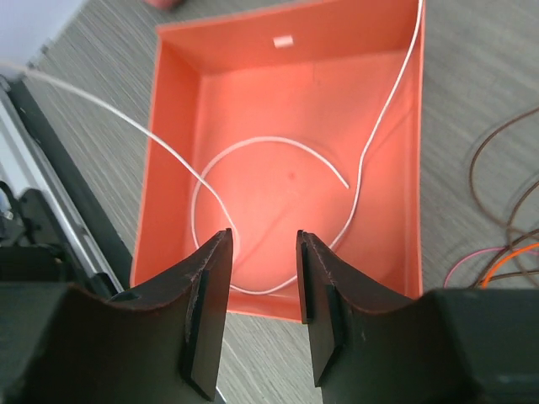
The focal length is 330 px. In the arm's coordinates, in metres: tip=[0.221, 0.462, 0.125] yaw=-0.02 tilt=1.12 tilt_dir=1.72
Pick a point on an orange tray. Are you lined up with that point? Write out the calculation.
Orange tray: at (306, 73)
Spot straight below the gripper: (314, 254)
Error right in the image ~ -0.001 m
Error up in the image ~ 0.145 m
Image right, in the arm's axes = (cos(yaw), sin(yaw)) = (cos(-0.02), sin(-0.02)) = (1.000, -0.020)
Image up, in the arm's axes = (-sin(yaw), cos(yaw)) = (0.020, 1.000)
Move = error right * image right + error up * image up = -0.001 * (1.000, -0.020) + 0.145 * (0.020, 1.000) = (0.002, 0.145) m
Goal = tip + move = (0.221, 0.462) + (0.002, 0.145) = (0.223, 0.607) m
Distance to move = sqrt(0.002**2 + 0.145**2) = 0.145 m
Lined up (within 0.02 m)? 0.145 >= 0.02, so no
